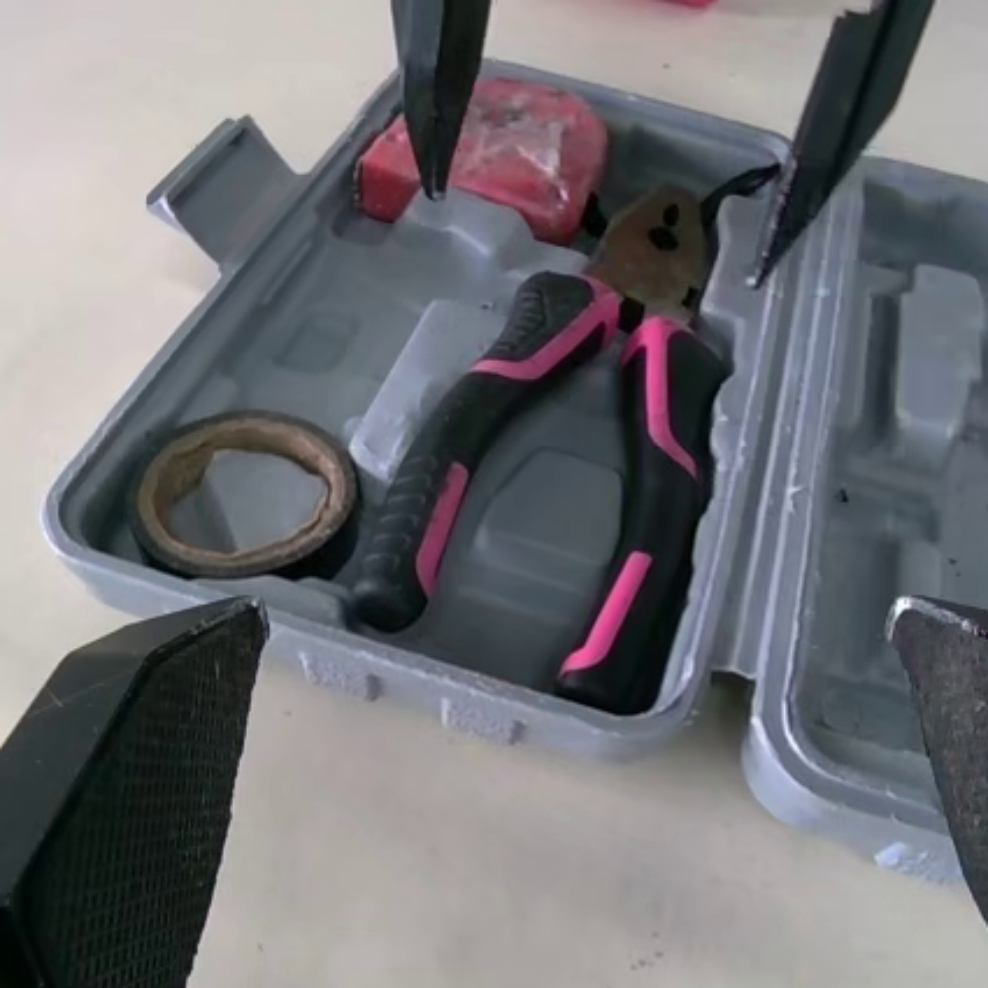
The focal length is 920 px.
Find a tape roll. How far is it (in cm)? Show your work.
Location: (173, 475)
Endpoints: (133, 495), (356, 495)
Span in pixels = 356 - 133 = 223 px
Physical span ~ 4.1 cm
Distance = focal length * physical span / span in pixels = 920 * 4.1 / 223 = 16.9 cm
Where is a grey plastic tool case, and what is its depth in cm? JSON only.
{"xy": [891, 354], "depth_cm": 21.6}
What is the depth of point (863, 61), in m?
0.166
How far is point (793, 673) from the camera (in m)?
0.150
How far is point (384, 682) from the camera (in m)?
0.153
